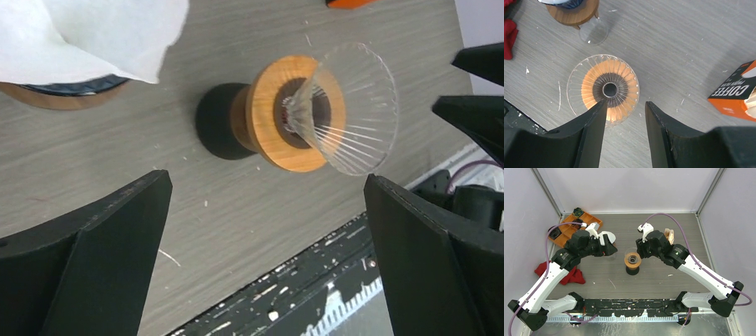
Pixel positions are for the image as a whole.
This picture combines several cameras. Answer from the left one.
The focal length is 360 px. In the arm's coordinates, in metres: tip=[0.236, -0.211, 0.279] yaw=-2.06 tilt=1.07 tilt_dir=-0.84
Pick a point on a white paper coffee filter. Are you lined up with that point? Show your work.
White paper coffee filter: at (59, 2)
Where the gripper would land, going straight down: (131, 175)
Gap right in the image: about -0.076 m
Gap up in the image: about 0.100 m
Image right, in the arm's axes = (cos(yaw), sin(yaw)) = (cos(-2.06), sin(-2.06)) = (-0.470, -0.883)
Image up, in the arm's axes = (-sin(yaw), cos(yaw)) = (0.883, -0.470)
Move = gap right * image right + gap up * image up = -0.076 * (-0.470, -0.883) + 0.100 * (0.883, -0.470) = (0.124, 0.020) m
New position = tip + move = (0.236, -0.211) + (0.124, 0.020) = (0.360, -0.191) m
Distance to move = sqrt(0.124^2 + 0.020^2) = 0.126 m
Lined up (within 0.02 m)? 0.126 >= 0.02, so no
